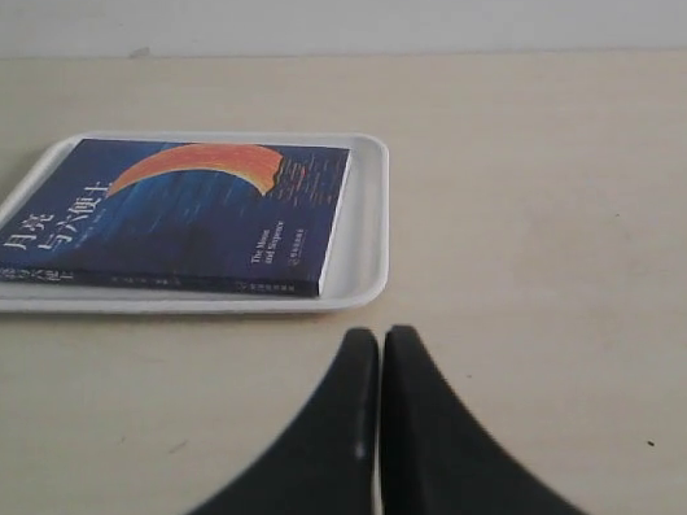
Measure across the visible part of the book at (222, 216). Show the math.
Real size: about 21.4 cm
Endpoints: (21, 206), (334, 222)
Size in the image = sqrt((334 - 21)^2 + (222 - 206)^2) = 313 px
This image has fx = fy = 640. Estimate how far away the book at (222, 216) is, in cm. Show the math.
Distance from the camera = focal length * real size / size in the image = 640 * 21.4 / 313 = 43.8 cm
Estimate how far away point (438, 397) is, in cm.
9.0
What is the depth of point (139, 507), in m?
0.274
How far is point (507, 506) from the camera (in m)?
0.065
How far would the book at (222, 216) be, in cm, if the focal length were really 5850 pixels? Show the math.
Distance from the camera = focal length * real size / size in the image = 5850 * 21.4 / 313 = 400.0 cm
